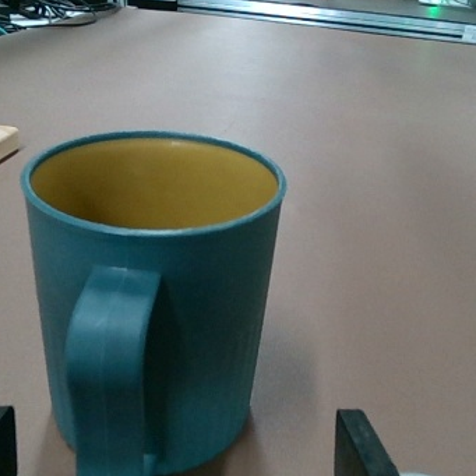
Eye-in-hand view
The handle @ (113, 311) is the target; the vertical direction the cup needs to travel in the image is down.
From the camera's view, the hand is located, with respect to the cup, on the right.
The gripper backs away from the handle by moving to the right.
